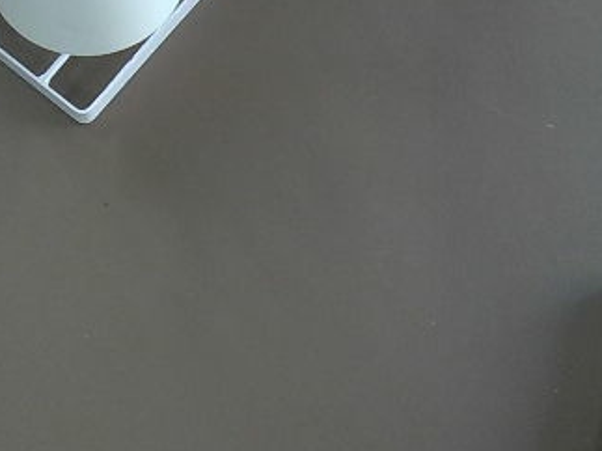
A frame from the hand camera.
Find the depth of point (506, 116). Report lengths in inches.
17.0 inches
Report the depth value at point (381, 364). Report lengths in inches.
15.6 inches
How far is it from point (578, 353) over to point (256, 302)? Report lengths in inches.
5.9 inches
